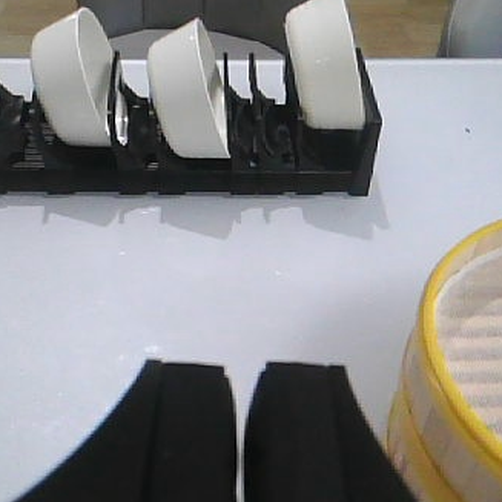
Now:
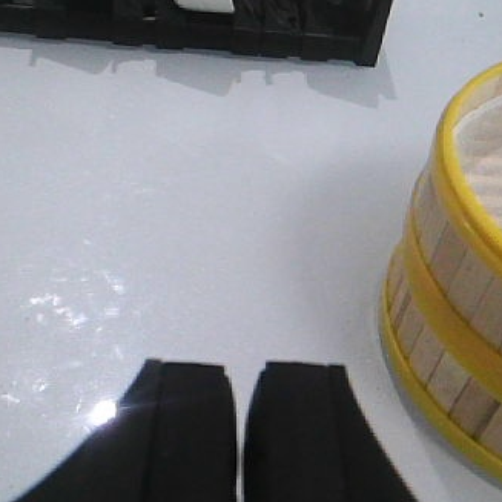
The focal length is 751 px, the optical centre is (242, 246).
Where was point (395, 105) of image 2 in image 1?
[388, 235]
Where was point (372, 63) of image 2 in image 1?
[365, 193]
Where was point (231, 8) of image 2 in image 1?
[226, 155]
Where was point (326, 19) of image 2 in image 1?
[317, 154]
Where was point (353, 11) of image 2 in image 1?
[343, 143]
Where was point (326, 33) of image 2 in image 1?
[318, 168]
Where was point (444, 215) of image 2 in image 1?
[429, 395]
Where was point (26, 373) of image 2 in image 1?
out of view
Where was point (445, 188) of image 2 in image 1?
[428, 370]
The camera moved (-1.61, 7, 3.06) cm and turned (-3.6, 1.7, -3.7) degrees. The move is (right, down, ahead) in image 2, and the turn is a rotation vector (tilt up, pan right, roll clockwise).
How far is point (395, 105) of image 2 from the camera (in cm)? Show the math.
Match in image 1: (388, 235)
Lens distortion: small
With the camera's turn undone = (388, 235) rotated by (3.6, -1.7, 3.7) degrees = (367, 197)
Shift in y = 197 - 105 = 92 px
Pixels from centre = 197 - 246 = -49 px
Depth = (focal length * move down - pixels from centre * move ahead) / shift = (751 * 7 - (-49) * 3.06) / 92 = (5257 - (-149.94)) / 92 = 5406.94 / 92 = 58.8 cm
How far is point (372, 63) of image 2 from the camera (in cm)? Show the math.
Match in image 1: (365, 193)
Lens distortion: small
With the camera's turn undone = (365, 193) rotated by (3.6, -1.7, 3.7) degrees = (348, 153)
Shift in y = 153 - 63 = 90 px
Pixels from centre = 153 - 246 = -93 px
Depth = (focal length * move down - pixels from centre * move ahead) / shift = (751 * 7 - (-93) * 3.06) / 90 = (5257 - (-284.58)) / 90 = 5541.58 / 90 = 61.6 cm
